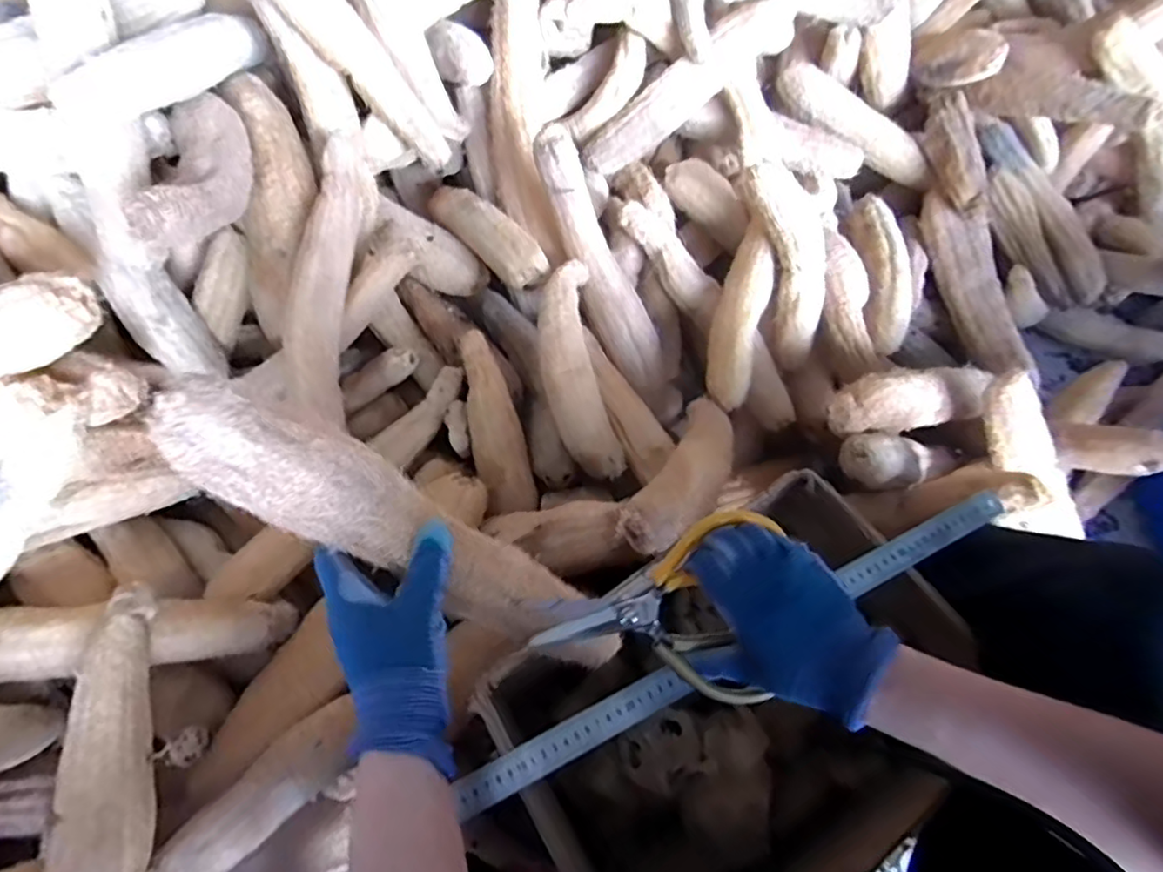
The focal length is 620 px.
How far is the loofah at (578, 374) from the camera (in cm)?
79.1
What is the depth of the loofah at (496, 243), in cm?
87.3
